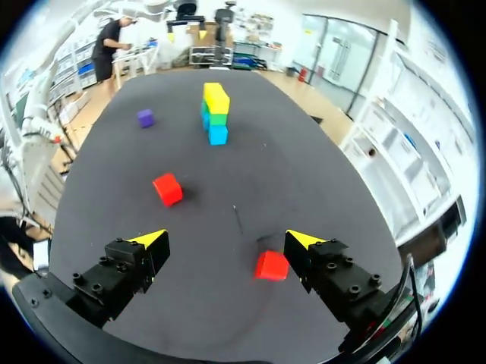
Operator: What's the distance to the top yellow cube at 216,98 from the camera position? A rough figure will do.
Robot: 10 inches
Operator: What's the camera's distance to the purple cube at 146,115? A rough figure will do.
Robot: 12 inches
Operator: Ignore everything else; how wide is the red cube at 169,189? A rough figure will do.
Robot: 1 inch
